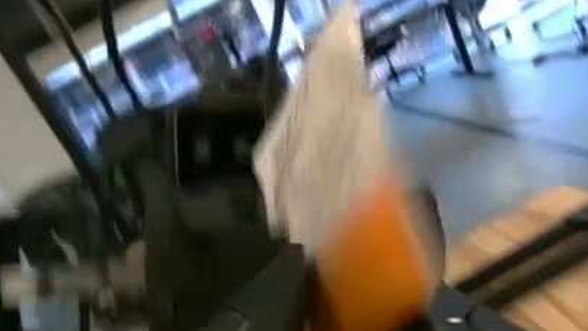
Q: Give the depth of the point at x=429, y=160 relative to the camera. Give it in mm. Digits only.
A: 3279
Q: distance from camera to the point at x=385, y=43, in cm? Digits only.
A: 460.2
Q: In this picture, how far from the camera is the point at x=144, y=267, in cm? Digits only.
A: 17.6
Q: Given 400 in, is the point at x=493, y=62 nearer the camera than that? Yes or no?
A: Yes.
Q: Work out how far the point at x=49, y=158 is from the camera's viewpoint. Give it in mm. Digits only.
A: 4082
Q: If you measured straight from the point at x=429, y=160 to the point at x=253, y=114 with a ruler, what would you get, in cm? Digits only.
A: 320.1
